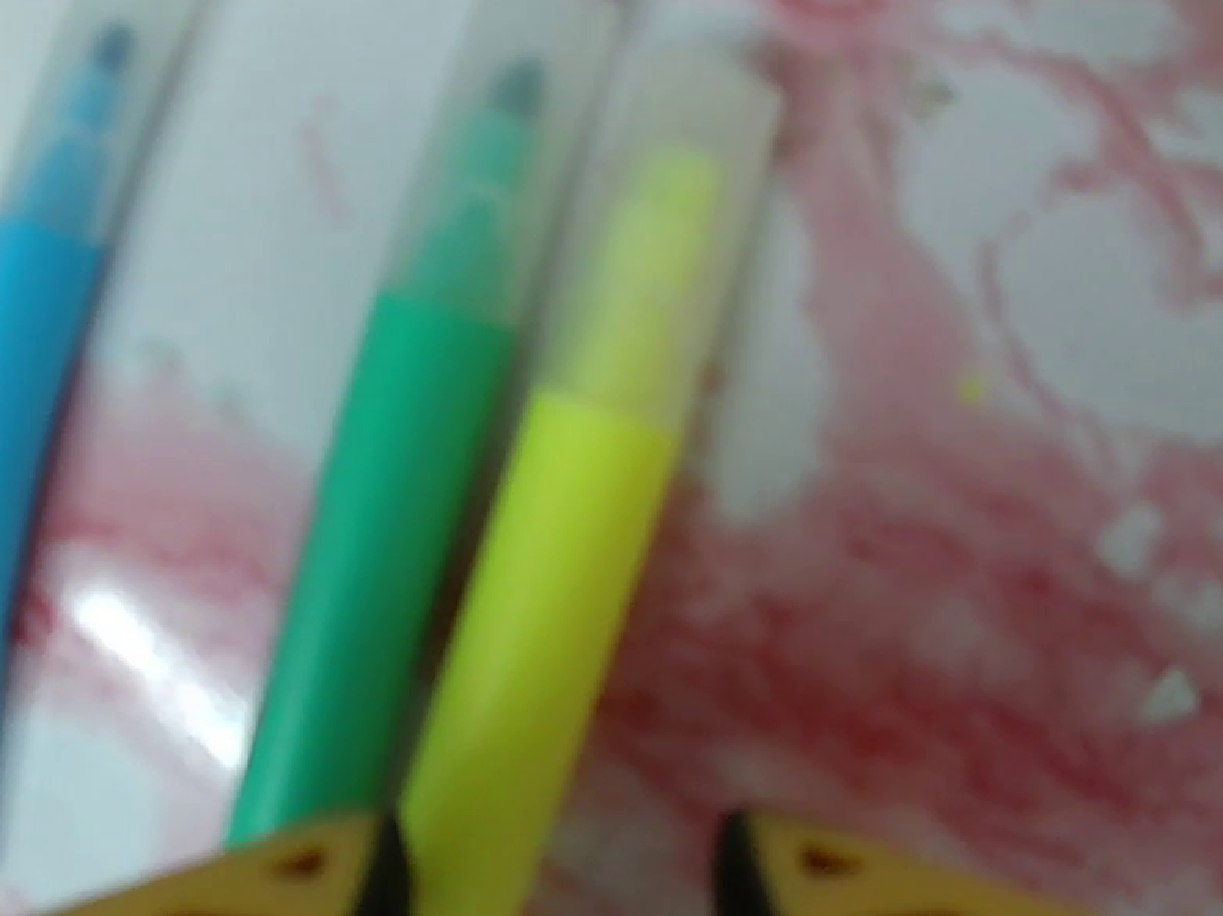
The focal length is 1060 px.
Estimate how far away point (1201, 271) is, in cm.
10.0
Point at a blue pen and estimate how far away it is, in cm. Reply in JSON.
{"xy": [57, 216], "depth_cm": 11.3}
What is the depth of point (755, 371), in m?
0.107
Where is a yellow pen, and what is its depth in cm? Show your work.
Pixel: (596, 450)
Opposite edges: (474, 571), (621, 620)
Size in the image = √((621 − 474)² + (620 − 571)²) = 155 px
True size ≈ 1.5 cm
Depth = focal length × true size / size in the image = 1060 × 1.5 / 155 = 10.3 cm
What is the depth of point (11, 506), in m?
0.113
